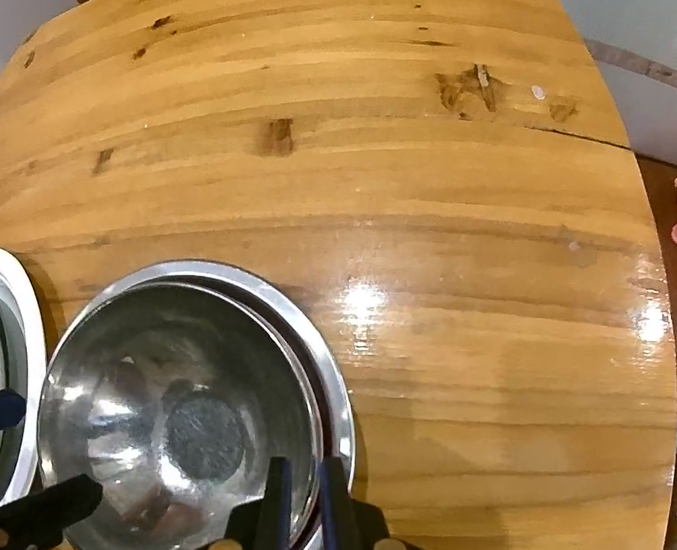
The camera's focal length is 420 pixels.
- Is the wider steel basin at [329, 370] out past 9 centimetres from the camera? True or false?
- True.
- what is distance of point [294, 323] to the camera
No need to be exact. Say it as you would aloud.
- Fifteen centimetres.
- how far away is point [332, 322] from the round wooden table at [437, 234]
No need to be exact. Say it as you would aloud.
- Seven centimetres.
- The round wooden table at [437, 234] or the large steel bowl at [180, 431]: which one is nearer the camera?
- The large steel bowl.
